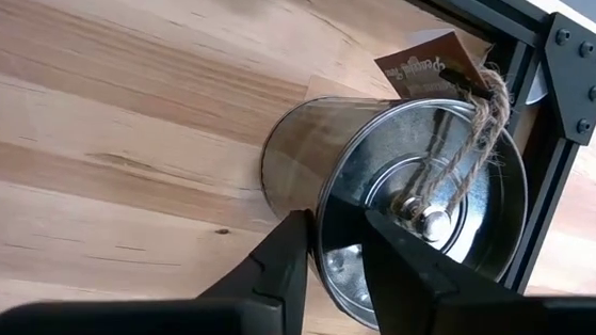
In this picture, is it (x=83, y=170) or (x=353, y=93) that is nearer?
(x=83, y=170)

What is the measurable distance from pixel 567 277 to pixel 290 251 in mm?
271

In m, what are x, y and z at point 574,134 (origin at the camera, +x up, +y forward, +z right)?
(0.020, 0.204, 0.167)

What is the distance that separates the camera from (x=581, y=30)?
190 millimetres

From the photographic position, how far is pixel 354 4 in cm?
16.5

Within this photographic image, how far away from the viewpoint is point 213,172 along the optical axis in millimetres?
165

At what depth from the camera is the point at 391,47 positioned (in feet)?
0.57

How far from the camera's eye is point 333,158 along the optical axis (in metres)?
0.10

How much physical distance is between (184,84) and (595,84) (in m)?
0.23

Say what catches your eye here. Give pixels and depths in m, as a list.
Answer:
- black frame rail (556, 144): 0.206 m
- silver metal tin (428, 212): 0.108 m

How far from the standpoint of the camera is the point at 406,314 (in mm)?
70

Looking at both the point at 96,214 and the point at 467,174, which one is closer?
the point at 467,174

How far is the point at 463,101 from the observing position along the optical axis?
10.9cm

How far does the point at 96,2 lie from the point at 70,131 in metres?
0.05

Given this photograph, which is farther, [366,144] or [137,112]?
[137,112]

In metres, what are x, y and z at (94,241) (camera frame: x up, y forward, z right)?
(-0.033, 0.158, -0.091)

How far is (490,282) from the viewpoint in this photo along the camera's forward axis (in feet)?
0.21

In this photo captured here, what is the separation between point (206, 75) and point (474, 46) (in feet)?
0.47
